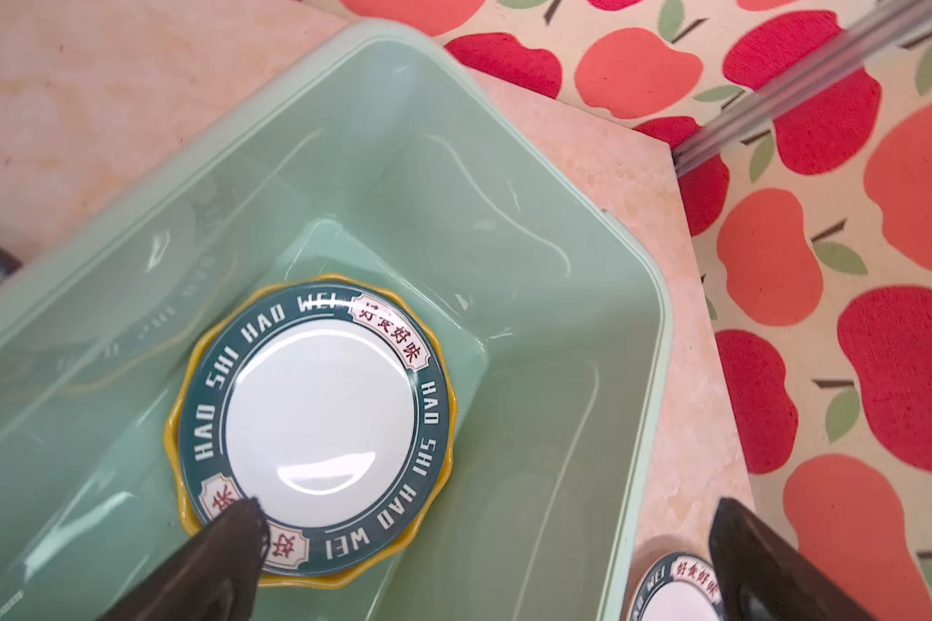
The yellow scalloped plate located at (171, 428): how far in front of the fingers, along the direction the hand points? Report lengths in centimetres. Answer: About 14.5cm, forward only.
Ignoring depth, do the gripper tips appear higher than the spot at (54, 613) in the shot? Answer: Yes.
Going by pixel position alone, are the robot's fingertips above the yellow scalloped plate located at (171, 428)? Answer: No.
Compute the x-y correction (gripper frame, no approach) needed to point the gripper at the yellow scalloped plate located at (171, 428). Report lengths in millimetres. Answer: The in-plane displacement from the gripper axis to the yellow scalloped plate located at (171, 428) amounts to 186mm to the left and 123mm down.
